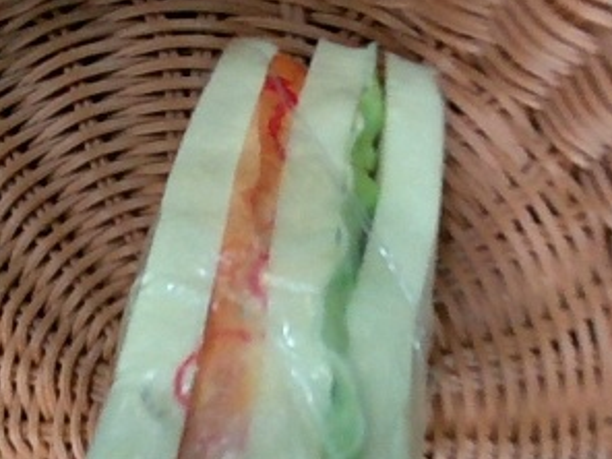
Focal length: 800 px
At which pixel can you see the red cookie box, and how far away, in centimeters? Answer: The camera can't see the red cookie box from here.
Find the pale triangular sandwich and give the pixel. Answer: [269, 424]
